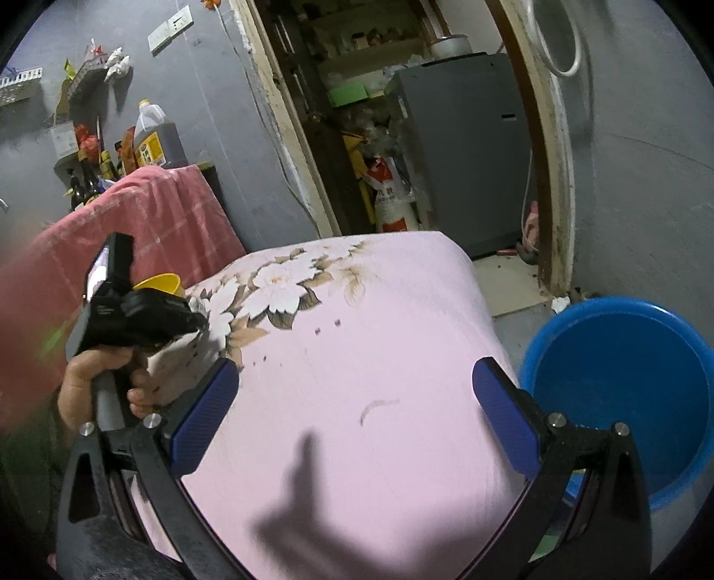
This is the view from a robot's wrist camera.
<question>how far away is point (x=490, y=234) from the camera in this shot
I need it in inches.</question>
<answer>41.9</answer>
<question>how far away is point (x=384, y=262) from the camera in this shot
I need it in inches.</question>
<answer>10.8</answer>
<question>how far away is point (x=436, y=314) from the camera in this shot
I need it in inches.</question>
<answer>7.4</answer>
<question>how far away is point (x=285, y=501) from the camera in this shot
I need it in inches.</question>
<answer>4.3</answer>
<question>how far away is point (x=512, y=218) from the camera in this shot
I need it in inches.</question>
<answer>39.6</answer>
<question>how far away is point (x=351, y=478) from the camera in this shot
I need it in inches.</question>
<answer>4.4</answer>
